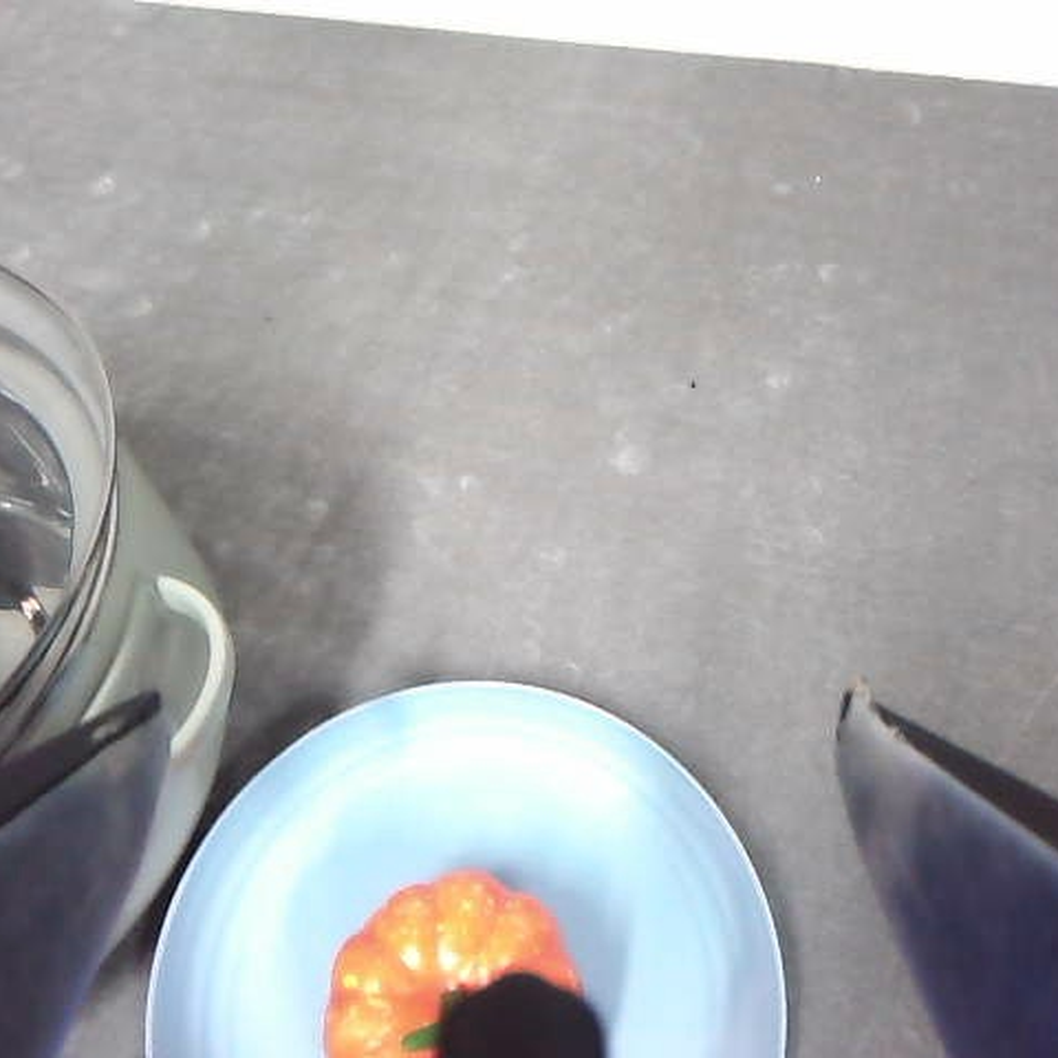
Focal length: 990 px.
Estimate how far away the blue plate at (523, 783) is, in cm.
32.6
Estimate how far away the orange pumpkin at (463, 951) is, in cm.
27.6
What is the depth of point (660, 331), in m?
0.492
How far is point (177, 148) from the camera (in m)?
0.593
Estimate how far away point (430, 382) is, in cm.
48.1
